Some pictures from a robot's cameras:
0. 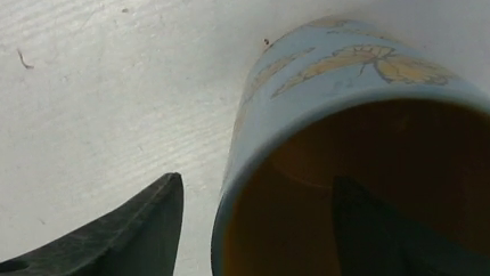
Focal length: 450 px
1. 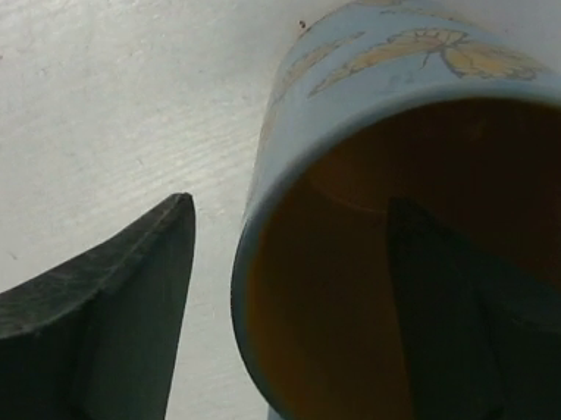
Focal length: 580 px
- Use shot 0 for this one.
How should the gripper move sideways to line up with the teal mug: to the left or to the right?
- Right
